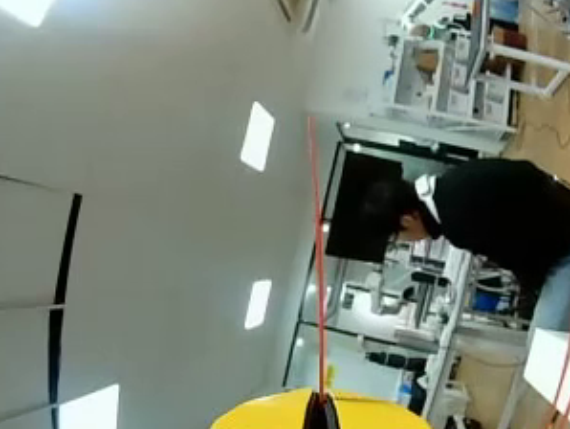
- 3D distance between the point at (x=117, y=203) and the point at (x=343, y=37): 3.88 m
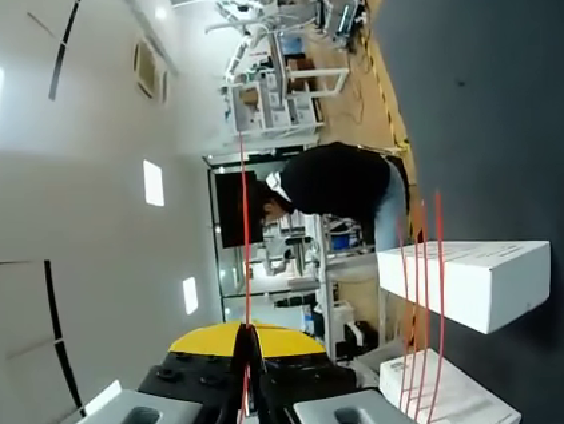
- 3D distance between the point at (x=226, y=197) and the point at (x=195, y=236): 3.49 m
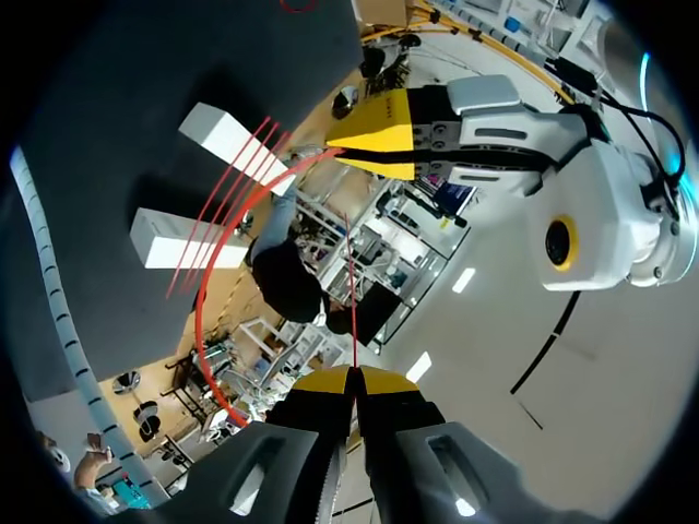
- 3D distance between the point at (x=316, y=337) and the point at (x=508, y=317): 3.67 m
